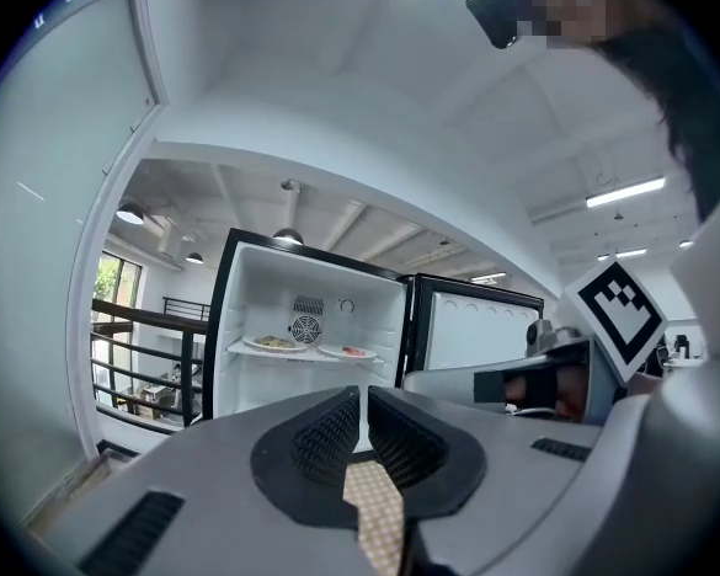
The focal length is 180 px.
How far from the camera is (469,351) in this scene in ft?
1.29

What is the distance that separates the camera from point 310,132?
126.3 cm

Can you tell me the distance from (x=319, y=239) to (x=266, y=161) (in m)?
3.91

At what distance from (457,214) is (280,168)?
5.863 ft

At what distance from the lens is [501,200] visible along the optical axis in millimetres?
2431

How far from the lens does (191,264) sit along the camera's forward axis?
4065 mm

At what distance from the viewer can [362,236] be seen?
14.967ft

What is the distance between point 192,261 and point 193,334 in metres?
4.78

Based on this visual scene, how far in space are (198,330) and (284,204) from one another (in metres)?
3.55

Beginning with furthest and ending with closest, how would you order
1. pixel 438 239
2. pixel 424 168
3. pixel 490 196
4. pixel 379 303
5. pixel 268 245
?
pixel 438 239, pixel 490 196, pixel 424 168, pixel 379 303, pixel 268 245

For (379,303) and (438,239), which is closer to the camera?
(379,303)

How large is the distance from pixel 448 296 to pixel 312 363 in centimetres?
43.0

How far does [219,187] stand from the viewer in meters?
2.90

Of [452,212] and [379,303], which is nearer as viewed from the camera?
[379,303]

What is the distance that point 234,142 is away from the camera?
990 mm

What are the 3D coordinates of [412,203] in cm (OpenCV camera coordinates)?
(47.8, -76.5, 156.8)

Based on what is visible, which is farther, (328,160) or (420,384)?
(328,160)

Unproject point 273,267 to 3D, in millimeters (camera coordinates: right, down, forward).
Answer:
(-194, -46, 394)

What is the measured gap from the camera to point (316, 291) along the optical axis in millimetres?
560

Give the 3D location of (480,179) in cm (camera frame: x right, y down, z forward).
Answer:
(174.8, -159.4, 220.8)

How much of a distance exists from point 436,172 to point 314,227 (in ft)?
10.93

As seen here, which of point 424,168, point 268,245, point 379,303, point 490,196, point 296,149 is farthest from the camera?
point 490,196

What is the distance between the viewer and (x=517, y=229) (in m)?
2.58
